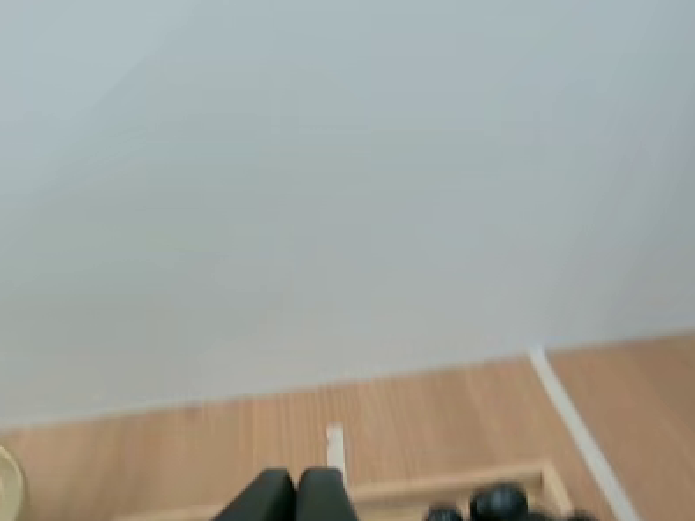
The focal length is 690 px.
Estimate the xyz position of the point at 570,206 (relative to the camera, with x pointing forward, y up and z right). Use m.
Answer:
(0.572, 0.045, 0.188)

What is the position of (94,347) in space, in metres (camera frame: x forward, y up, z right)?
(0.588, -0.075, -0.215)

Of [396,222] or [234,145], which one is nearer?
[234,145]

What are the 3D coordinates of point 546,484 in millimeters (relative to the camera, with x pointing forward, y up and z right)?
(453, -154, 136)

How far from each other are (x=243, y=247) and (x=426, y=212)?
0.497 ft

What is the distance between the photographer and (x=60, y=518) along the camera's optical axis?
0.498m

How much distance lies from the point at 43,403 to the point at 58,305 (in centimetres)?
10.2

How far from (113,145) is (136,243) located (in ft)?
0.259

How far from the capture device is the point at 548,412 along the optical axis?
0.533 meters

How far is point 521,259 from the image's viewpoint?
58.8cm

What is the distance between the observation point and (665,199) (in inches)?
22.76

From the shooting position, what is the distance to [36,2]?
0.480 m

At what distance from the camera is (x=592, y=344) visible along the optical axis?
61.7cm

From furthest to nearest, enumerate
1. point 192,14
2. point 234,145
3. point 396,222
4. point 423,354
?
point 423,354, point 396,222, point 234,145, point 192,14

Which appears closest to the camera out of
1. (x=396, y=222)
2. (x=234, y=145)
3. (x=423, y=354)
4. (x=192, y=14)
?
(x=192, y=14)

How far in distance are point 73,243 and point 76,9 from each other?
0.172 m

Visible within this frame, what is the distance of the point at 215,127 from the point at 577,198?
0.977ft

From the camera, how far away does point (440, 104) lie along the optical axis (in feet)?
1.737

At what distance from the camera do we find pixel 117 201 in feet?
1.765

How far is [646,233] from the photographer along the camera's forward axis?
1.931 feet

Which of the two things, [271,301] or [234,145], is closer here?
[234,145]

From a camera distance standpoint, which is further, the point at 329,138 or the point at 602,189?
the point at 602,189

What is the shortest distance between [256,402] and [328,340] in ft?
0.284
